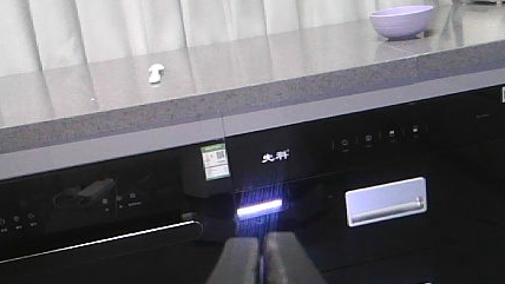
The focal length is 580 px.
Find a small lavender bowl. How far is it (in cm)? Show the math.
Location: (397, 22)
Edges: (373, 26), (431, 19)
Size in the image = √((431 − 373)² + (26 − 19)²) = 58 px
True size ≈ 11.9 cm
Distance from the camera = focal length × true size / size in the image = 580 × 11.9 / 58 = 119.0 cm
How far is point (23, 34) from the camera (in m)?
1.550
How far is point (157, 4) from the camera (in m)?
1.584
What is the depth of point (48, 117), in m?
1.008
